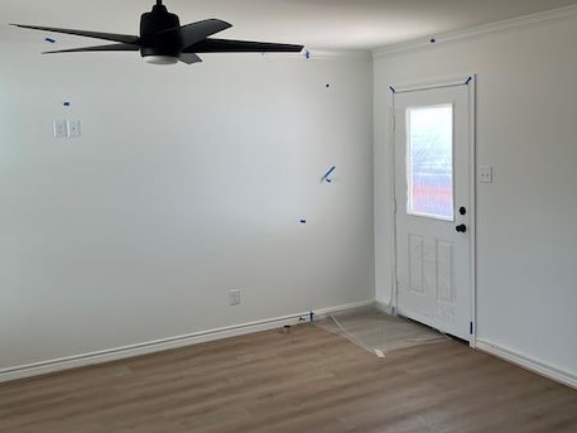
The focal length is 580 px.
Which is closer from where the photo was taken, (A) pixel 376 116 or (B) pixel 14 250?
(B) pixel 14 250

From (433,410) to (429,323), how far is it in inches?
57.7

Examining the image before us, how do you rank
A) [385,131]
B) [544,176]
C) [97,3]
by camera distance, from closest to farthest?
1. [97,3]
2. [544,176]
3. [385,131]

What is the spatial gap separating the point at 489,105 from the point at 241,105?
1913mm

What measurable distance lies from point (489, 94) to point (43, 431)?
3585 mm

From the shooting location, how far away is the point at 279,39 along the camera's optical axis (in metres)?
4.44

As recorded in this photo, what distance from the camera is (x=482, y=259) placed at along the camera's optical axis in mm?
4299

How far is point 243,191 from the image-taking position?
4.80 meters

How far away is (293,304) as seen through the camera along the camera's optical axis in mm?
5132

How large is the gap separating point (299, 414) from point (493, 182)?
2093 millimetres

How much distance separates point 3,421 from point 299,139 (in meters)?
2.96

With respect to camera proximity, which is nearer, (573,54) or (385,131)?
(573,54)

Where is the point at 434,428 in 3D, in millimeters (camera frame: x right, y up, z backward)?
(812, -1173, -3263)

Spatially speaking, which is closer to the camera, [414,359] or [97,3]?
[97,3]

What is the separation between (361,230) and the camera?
5.41 meters

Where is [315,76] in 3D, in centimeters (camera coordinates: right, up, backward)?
(23, 121, -502)

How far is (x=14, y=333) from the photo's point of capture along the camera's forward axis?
4114mm

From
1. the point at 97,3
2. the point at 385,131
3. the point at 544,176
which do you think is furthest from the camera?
the point at 385,131

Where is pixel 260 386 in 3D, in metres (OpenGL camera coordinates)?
(-0.18, -1.12, -3.90)

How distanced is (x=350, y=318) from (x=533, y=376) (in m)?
1.74

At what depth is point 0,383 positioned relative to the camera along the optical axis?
409 centimetres

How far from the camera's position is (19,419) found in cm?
357

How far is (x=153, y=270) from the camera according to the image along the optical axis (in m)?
4.52
